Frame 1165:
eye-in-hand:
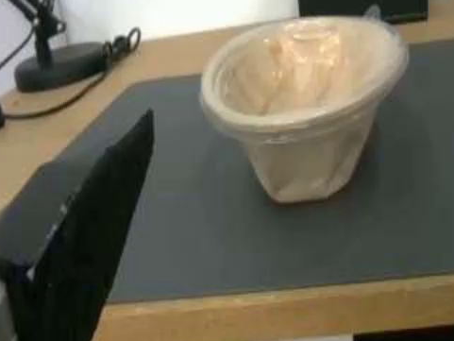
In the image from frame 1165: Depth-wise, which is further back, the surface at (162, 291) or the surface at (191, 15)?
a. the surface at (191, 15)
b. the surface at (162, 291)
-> a
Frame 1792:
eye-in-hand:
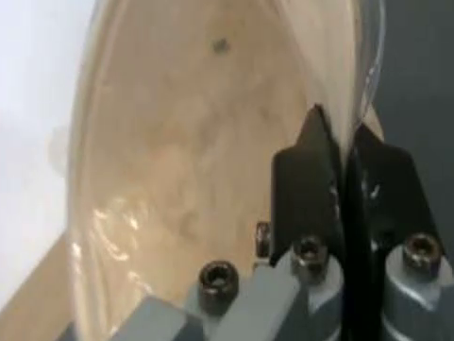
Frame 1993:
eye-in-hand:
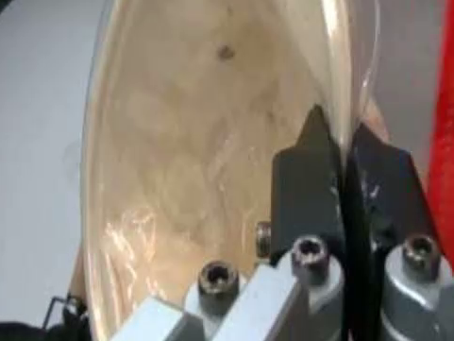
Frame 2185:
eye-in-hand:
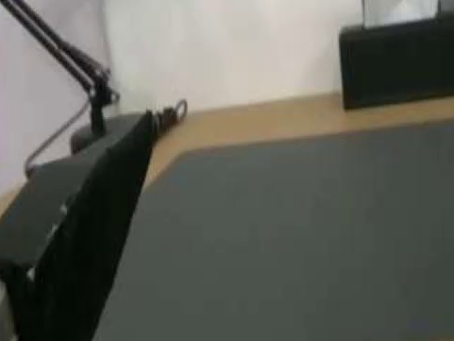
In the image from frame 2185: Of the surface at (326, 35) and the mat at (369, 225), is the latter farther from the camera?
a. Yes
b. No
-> b
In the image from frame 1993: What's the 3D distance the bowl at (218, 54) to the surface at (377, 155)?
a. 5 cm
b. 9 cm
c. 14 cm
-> b
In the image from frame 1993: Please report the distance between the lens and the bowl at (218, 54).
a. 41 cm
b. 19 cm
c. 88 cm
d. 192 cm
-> b
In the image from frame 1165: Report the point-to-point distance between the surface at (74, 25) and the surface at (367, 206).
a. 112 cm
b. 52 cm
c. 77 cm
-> c
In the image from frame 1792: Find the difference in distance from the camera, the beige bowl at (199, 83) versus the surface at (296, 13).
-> 5 cm
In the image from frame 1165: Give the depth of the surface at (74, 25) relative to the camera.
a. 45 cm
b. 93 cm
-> b
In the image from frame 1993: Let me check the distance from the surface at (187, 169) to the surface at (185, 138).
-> 1 cm
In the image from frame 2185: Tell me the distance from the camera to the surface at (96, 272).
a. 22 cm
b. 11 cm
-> b
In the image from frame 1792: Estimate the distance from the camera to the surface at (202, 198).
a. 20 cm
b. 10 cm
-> a
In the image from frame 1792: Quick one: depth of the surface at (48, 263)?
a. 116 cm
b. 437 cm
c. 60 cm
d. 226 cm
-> c
